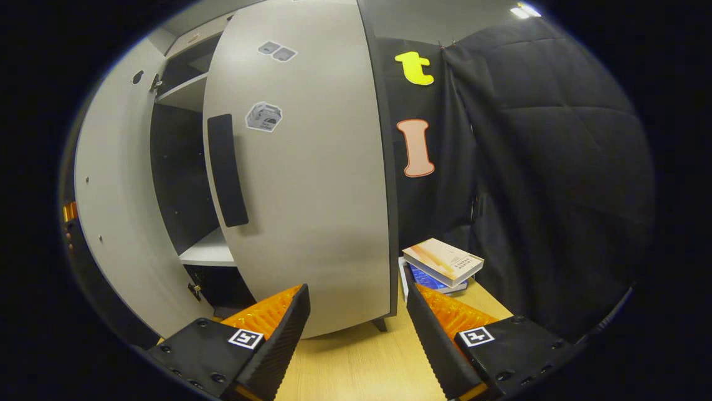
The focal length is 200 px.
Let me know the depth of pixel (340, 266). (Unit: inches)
~11.6 inches
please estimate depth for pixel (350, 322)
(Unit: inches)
~13.4 inches
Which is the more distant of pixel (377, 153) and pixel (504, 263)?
pixel (504, 263)
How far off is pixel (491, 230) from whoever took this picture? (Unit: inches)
~32.2 inches
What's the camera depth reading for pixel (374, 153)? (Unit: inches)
~10.6 inches
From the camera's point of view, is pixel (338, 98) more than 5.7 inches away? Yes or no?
yes
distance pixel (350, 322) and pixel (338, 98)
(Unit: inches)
~18.1 inches
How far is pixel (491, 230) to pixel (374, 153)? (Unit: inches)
~35.3 inches
